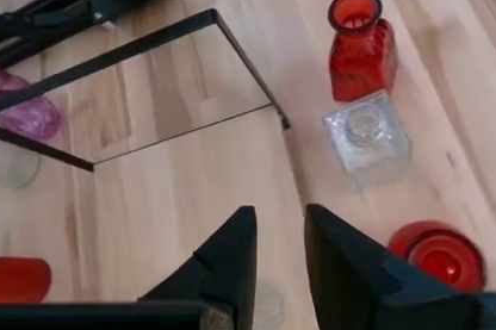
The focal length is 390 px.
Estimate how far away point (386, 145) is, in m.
0.274
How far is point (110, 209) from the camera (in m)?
0.376
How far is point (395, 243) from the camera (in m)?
0.287
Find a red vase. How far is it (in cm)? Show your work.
Position in the image: (364, 51)
Edges: (331, 48), (394, 39)
Size in pixels = √((394 − 331)² + (48 − 39)²) = 64 px
True size ≈ 5.2 cm
Depth = focal length × true size / size in pixels = 390 × 5.2 / 64 = 31.7 cm
